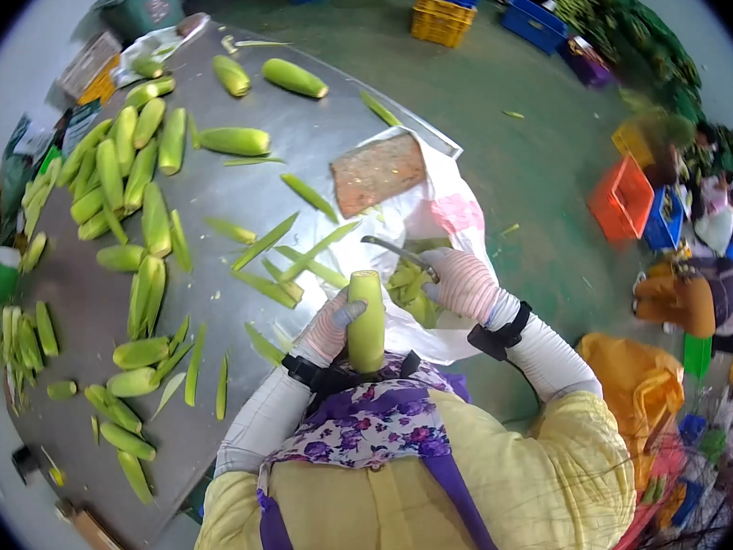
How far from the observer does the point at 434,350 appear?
0.70 m

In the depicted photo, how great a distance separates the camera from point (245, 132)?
1.885 feet

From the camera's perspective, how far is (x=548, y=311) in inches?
56.94

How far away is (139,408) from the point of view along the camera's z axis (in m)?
0.52

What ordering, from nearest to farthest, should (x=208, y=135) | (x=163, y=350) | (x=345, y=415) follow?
(x=345, y=415) → (x=163, y=350) → (x=208, y=135)

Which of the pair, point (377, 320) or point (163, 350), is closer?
point (377, 320)

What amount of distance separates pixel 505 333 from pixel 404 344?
1.078 feet

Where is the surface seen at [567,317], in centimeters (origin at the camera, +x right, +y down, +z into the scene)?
(121.5, 25.3, 141.3)

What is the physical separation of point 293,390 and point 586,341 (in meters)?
1.67

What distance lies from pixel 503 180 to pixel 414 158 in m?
1.20

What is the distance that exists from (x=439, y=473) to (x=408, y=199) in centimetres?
54.4

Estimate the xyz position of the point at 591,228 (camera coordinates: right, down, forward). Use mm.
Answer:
(1476, -313, 1446)

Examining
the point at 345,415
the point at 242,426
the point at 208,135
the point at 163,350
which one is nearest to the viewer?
the point at 345,415

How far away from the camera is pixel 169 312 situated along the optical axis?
22.47 inches

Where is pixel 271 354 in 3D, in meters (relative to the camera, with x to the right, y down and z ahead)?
(-0.205, 0.172, 0.583)

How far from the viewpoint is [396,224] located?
61.8cm

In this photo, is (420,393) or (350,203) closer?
(420,393)

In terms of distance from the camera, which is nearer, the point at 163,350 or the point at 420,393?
the point at 420,393

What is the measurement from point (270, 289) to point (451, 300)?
38.4 cm

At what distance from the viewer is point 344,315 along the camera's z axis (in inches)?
15.96

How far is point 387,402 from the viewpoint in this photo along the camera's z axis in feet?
1.02

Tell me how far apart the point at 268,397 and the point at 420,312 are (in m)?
0.60

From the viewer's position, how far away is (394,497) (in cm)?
19.0
